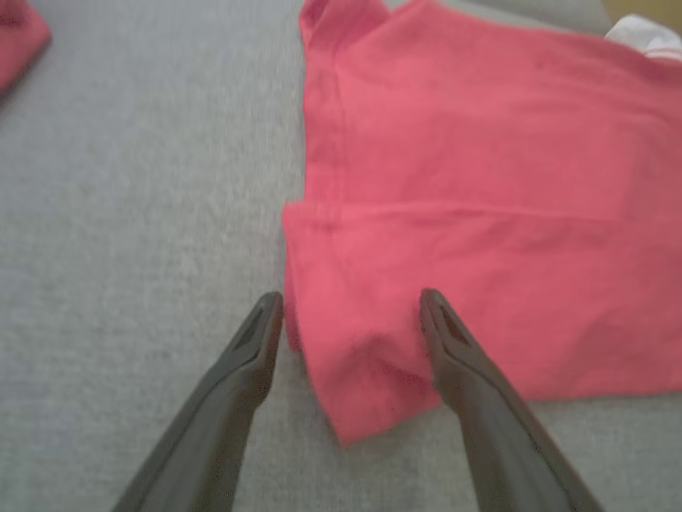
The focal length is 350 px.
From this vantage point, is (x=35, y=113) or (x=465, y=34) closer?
(x=35, y=113)

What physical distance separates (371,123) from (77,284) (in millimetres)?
124

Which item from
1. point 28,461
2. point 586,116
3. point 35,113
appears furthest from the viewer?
point 586,116

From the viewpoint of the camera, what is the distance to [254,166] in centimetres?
14.5

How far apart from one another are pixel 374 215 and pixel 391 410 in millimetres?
67

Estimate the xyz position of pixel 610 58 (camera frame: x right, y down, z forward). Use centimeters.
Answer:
(19.2, -14.1, 24.0)

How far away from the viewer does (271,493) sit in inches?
3.76

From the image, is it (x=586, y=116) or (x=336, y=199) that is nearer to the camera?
(x=336, y=199)

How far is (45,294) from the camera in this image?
0.108m

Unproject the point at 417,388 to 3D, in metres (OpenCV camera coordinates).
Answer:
(0.024, 0.042, 0.108)

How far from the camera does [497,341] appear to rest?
0.378ft

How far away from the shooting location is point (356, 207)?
131 mm

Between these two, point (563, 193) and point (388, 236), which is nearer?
point (388, 236)

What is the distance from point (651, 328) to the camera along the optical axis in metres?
0.129

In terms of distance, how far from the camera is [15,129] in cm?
13.6

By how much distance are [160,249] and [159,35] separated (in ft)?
0.433

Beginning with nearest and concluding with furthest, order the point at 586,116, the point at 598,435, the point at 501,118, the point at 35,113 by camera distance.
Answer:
the point at 598,435
the point at 35,113
the point at 501,118
the point at 586,116

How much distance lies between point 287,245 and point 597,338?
4.66 inches

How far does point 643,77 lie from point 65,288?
0.366 meters

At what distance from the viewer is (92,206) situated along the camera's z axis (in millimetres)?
124

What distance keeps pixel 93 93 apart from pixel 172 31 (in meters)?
0.061

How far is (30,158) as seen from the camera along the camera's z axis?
130 millimetres

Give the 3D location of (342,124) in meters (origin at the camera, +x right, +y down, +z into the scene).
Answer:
(0.000, -0.055, 0.148)
